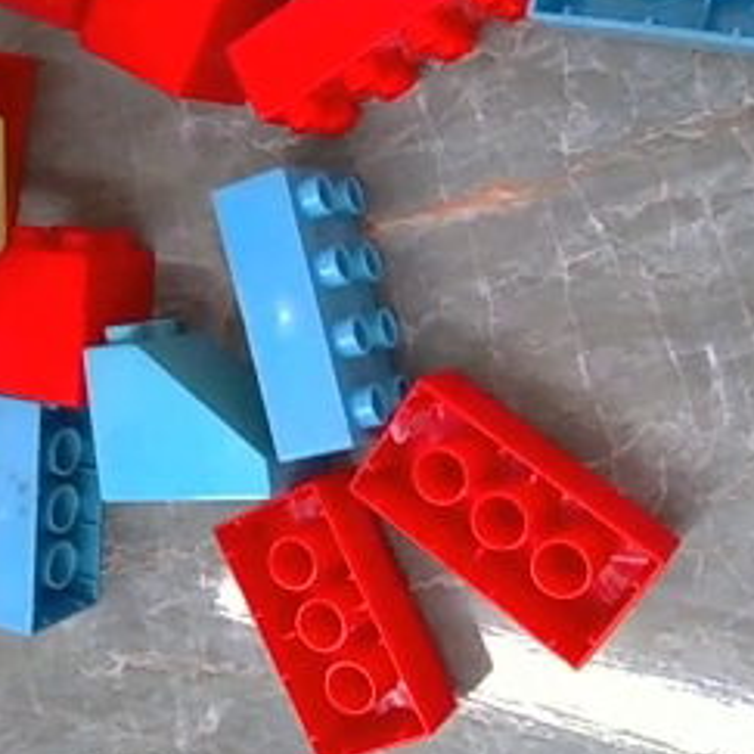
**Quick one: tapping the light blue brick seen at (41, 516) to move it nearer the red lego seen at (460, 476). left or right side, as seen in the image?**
left

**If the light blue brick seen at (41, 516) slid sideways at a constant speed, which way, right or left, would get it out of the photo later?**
right

